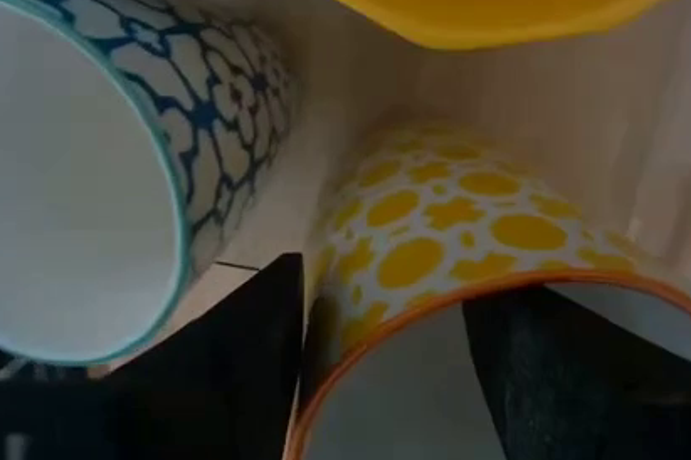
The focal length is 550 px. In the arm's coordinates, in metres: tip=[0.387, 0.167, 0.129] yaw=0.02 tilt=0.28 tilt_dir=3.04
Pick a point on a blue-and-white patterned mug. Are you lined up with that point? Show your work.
Blue-and-white patterned mug: pixel (54, 168)
Where the gripper would land: (393, 283)
Offset right in the picture ≈ -0.064 m
Offset up in the picture ≈ 0.023 m
Picture right, in the arm's axes = (cos(yaw), sin(yaw)) = (cos(0.02), sin(0.02)) = (1.000, 0.020)
Picture up, in the arm's axes = (-sin(yaw), cos(yaw)) = (-0.020, 1.000)
Move = offset right * picture right + offset up * picture up = -0.064 * (1.000, 0.020) + 0.023 * (-0.020, 1.000) = (-0.064, 0.022) m
Target = tip + move = (0.387, 0.167) + (-0.064, 0.022) = (0.323, 0.189) m
Distance to move = sqrt((-0.064)^2 + 0.022^2) = 0.068 m
Lined up (within 0.02 m)? 0.068 >= 0.02, so no
